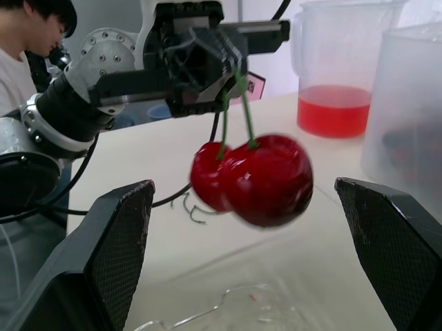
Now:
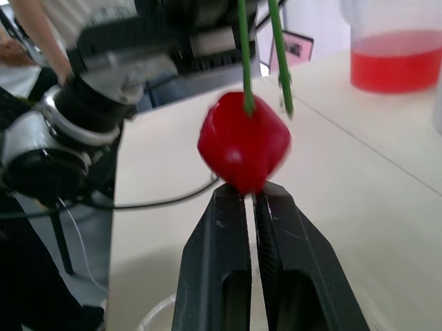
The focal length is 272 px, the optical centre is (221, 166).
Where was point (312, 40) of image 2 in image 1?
[264, 80]
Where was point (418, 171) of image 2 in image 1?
hidden
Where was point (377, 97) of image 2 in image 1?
[318, 139]
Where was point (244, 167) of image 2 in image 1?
moved
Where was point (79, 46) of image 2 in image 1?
moved
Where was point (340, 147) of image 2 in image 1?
hidden
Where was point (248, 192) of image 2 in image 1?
on the gripper
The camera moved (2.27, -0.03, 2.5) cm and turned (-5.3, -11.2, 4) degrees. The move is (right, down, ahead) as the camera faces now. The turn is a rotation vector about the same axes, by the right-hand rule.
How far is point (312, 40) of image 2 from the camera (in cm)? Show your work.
Match in image 1: (264, 80)
Lens distortion: small
Corrected for the turn = (264, 80) rotated by (5.3, 11.2, -4) degrees = (316, 41)
Shift in x = 316 - 312 = 4 px, too small to triangulate
Estimated depth ≈ 86.2 cm
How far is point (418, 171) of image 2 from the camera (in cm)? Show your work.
Match in image 1: hidden, so can't triangulate
Estimated depth ≈ 34.3 cm
